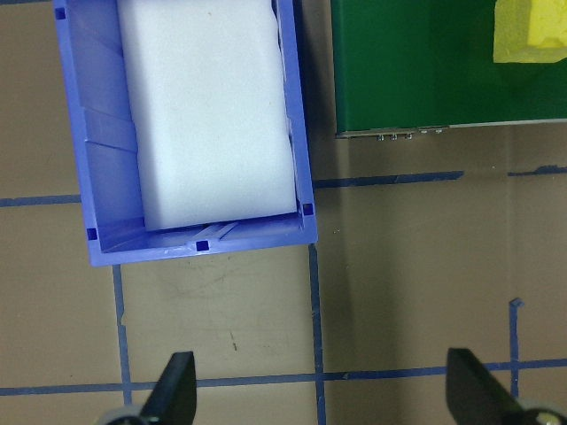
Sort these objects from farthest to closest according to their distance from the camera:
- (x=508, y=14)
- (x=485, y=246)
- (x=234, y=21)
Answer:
(x=485, y=246)
(x=234, y=21)
(x=508, y=14)

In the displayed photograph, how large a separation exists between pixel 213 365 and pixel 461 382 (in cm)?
42.8

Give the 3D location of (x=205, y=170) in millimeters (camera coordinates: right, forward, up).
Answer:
(-90, 452, 47)

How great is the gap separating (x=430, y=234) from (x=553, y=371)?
228mm

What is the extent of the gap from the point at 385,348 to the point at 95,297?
14.26 inches

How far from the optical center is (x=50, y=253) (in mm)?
502

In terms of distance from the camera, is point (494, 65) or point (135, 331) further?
point (135, 331)

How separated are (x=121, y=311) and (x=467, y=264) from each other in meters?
0.424

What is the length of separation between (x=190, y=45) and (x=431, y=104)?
0.859 feet

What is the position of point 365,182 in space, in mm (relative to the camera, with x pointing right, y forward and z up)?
(92, 484, 36)

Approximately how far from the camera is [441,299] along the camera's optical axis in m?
0.494

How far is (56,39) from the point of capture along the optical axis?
48.1cm

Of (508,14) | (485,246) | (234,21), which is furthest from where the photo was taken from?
(485,246)

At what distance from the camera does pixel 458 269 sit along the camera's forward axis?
1.608 ft

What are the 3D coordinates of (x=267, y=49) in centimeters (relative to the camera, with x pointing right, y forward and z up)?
(-2.1, 44.1, 17.6)

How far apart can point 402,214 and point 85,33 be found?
38.1cm

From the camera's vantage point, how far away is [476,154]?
0.478 metres

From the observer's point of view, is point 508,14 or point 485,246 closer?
point 508,14

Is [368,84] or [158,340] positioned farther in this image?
[158,340]

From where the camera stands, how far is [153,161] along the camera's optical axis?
452mm

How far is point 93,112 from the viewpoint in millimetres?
374

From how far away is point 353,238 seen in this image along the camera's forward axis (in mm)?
490

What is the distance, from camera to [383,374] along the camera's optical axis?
50.3 centimetres
